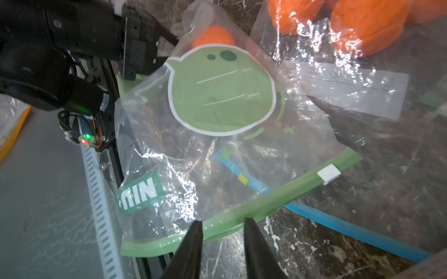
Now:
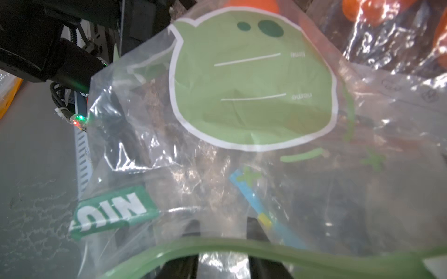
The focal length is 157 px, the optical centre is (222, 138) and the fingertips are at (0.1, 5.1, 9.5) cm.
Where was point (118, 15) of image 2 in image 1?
[121, 50]
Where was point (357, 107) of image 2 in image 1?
[287, 97]
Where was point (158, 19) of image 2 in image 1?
[148, 51]
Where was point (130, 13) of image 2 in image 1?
[129, 48]
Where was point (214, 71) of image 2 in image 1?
[197, 87]
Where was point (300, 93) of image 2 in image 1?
[253, 92]
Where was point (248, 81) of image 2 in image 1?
[219, 90]
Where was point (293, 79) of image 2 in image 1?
[247, 85]
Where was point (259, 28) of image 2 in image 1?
[221, 56]
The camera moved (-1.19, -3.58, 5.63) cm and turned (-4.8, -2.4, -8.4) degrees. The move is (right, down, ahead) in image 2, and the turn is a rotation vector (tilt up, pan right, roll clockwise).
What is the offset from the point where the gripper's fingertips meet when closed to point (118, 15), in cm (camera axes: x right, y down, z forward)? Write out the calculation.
Same point in image 1: (121, 50)
Lens distortion: small
Without the rotation = (121, 50) rotated by (4.8, 2.4, 8.4) degrees = (140, 20)
Disparity in x = 140 - 118 = 22 px
Pixels from centre = 140 - 222 = -82 px
Depth = (focal length × move right - pixels from centre × move ahead) / disparity = (157 × (-1.19) - (-82) × 5.63) / 22 = (-186.83 - (-461.66)) / 22 = 274.83 / 22 = 12.5 cm
Right of the camera ≈ -8.4 cm
Down from the camera ≈ -9.2 cm
From the fingertips = (right, down, depth) - fingertips = (-8.4, -9.2, 12.5) - (0.1, 5.1, 9.5) = (-8.5, -14.3, 3.0) cm
If I closed now, would that point be between the fingertips? no
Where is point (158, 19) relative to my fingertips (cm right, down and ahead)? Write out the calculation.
Same point in image 1: (148, 51)
Lens distortion: small
Without the rotation = (148, 51) rotated by (4.8, 2.4, 8.4) degrees = (167, 25)
Disparity in x = 167 - 158 = 9 px, too small to triangulate
Depth by eye ≈ 12.4 cm
Right of the camera ≈ -5.2 cm
Down from the camera ≈ -8.8 cm
From the fingertips = (right, down, depth) - fingertips = (-5.2, -8.8, 12.4) - (0.1, 5.1, 9.5) = (-5.3, -13.9, 2.9) cm
If I closed now, would that point be between the fingertips? no
